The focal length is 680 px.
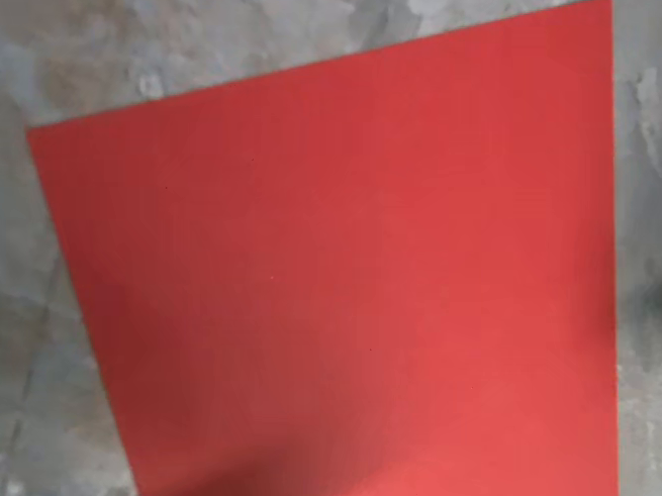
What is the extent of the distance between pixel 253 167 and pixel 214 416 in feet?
0.116

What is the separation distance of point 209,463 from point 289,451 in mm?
15

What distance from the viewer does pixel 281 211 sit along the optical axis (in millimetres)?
105

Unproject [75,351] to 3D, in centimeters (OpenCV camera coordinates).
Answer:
(-3.4, 1.3, 8.8)

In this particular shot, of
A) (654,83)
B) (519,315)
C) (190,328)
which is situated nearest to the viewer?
(190,328)

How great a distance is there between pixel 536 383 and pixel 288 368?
67mm

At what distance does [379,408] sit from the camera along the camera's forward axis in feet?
0.397

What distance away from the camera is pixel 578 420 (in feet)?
0.529

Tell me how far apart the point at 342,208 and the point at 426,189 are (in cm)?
1.9

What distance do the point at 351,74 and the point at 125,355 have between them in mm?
53

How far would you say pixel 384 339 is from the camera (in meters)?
0.120

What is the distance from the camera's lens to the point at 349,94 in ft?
0.364

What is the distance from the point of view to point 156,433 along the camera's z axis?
3.75 inches

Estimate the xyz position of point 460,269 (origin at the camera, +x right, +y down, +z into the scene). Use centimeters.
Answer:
(2.4, 0.5, 13.0)

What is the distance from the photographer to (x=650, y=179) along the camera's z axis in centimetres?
16.7

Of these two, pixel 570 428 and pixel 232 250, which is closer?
pixel 232 250

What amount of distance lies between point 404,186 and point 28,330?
2.55 inches

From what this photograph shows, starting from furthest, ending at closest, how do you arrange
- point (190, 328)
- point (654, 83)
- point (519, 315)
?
point (654, 83), point (519, 315), point (190, 328)

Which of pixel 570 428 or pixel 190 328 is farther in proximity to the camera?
pixel 570 428

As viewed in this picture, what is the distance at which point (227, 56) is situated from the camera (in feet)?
0.323

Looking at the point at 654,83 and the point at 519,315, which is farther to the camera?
the point at 654,83

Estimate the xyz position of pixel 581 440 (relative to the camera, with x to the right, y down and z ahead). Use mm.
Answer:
(61, 45, 163)

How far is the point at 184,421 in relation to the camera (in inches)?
3.86
